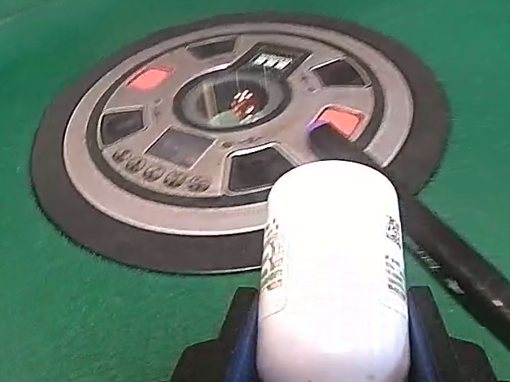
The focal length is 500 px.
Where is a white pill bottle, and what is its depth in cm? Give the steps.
Position in the image: (335, 325)
Endpoints: (258, 336), (407, 336)
Apparent span = 407 - 258 = 149 px
True span: about 3.1 cm
Depth = focal length * true span / apparent span = 500 * 3.1 / 149 = 10.4 cm
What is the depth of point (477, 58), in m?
0.305
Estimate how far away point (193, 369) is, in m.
0.087
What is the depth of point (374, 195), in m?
0.116
